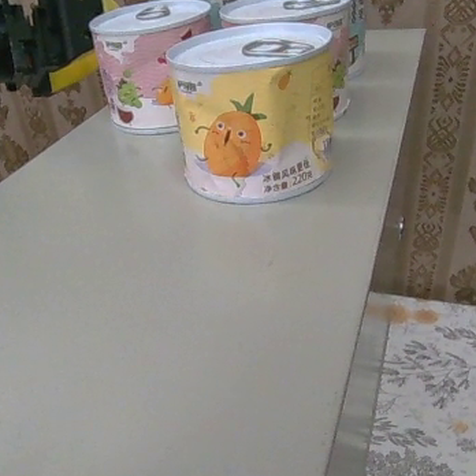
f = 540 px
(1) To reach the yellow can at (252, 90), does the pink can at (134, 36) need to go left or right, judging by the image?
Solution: Right.
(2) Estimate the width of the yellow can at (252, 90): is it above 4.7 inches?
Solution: No.
